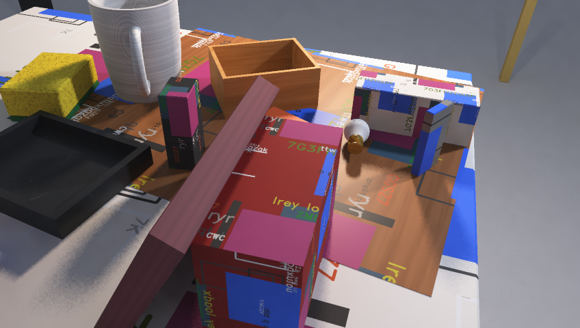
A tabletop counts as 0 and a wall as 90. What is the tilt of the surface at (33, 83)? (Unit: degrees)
0

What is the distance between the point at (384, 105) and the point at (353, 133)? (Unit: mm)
49

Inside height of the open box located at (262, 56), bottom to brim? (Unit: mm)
42

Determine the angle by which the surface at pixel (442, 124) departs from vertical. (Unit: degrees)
0

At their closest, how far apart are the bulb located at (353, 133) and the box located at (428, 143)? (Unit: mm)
47

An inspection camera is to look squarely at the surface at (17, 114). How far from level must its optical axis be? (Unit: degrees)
4

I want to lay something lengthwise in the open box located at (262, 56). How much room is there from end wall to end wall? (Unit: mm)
95

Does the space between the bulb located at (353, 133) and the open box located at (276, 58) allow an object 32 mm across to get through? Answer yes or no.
Yes

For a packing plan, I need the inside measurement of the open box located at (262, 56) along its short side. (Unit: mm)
76

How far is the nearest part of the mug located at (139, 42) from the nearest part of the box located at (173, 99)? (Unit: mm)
53

